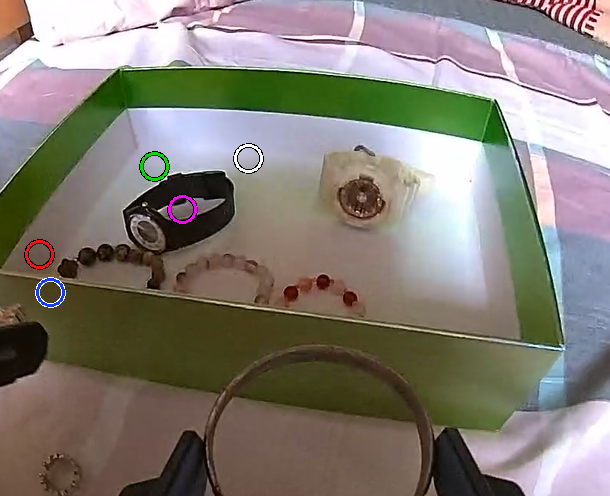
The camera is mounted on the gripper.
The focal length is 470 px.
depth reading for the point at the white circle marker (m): 0.358
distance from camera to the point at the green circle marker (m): 0.353
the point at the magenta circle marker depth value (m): 0.318
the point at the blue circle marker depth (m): 0.180
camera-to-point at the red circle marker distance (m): 0.263
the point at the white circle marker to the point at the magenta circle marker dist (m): 0.071
